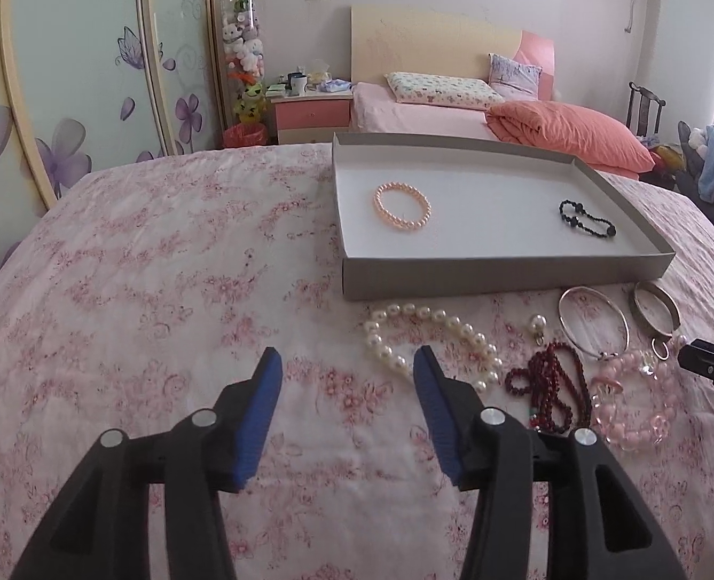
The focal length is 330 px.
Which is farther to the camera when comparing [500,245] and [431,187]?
[431,187]

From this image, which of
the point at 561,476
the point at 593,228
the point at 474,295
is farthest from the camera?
the point at 593,228

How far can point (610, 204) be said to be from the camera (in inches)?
11.72

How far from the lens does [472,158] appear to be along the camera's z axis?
349 mm

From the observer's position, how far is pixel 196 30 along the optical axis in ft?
4.155

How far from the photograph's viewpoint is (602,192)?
1.017ft

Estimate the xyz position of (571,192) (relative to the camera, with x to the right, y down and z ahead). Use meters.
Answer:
(0.268, -0.117, 0.331)

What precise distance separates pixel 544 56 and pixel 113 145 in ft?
8.714

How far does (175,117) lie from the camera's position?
1261 millimetres

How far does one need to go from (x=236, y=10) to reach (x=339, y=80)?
82.2 cm

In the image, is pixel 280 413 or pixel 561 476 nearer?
pixel 561 476

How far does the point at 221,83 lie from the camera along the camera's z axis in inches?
68.11

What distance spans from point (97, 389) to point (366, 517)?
169mm

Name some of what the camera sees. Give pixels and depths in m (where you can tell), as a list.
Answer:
- floral cloth (135, 300): 0.198 m
- bed (456, 113): 1.459 m
- white pearl bracelet (430, 340)
- pink bedside cabinet (312, 111): 1.688 m
- grey tray (500, 277): 0.200 m
- black bead bracelet (586, 217)

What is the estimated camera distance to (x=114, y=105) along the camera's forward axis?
2.630 feet

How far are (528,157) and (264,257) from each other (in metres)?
0.342

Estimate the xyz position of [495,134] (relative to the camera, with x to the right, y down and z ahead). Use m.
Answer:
(0.656, -0.723, 1.319)

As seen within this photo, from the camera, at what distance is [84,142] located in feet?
2.250
